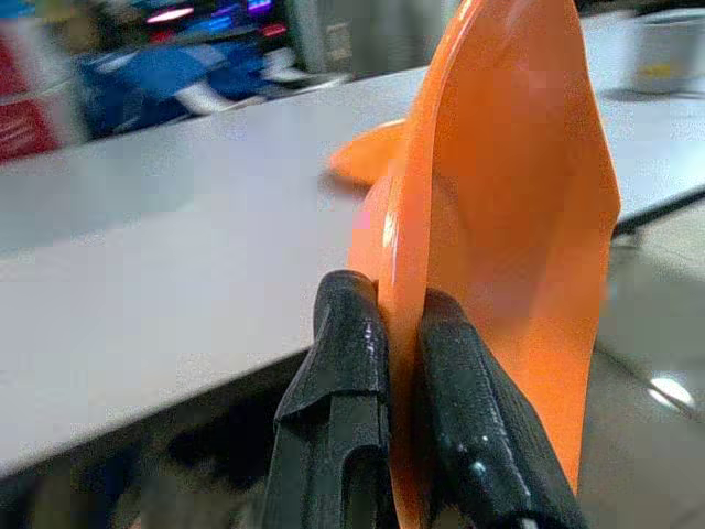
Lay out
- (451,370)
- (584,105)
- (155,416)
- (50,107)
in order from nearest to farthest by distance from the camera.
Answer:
1. (451,370)
2. (584,105)
3. (155,416)
4. (50,107)

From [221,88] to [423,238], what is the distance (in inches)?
39.23

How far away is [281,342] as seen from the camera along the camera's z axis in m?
0.25

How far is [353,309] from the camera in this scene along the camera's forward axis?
7.4 centimetres

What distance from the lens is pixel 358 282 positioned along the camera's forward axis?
0.08 meters

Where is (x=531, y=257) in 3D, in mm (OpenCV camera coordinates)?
(76, -2, 197)

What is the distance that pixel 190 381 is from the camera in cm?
23.4

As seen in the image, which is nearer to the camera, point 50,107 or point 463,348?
point 463,348

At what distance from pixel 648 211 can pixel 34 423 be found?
0.40 metres

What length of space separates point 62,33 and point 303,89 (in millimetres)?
518

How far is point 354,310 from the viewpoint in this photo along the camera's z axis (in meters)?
0.07

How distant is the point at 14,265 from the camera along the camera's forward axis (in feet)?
1.29

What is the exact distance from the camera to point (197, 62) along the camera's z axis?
3.031 ft

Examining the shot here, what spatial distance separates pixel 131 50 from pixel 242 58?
0.23 m

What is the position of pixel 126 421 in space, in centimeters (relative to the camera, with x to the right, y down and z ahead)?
(-11.3, 7.8, 21.6)

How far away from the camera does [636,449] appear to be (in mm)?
930

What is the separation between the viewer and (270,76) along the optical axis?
1.03 metres

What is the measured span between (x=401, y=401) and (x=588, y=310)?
6.25 inches

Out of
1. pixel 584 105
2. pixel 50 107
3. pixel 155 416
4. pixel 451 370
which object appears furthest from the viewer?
pixel 50 107

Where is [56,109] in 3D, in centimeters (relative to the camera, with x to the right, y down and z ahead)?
(-54.5, -27.5, 80.4)

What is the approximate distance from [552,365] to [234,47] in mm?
1008

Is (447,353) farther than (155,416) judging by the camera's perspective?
No

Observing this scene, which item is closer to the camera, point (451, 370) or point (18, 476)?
point (451, 370)
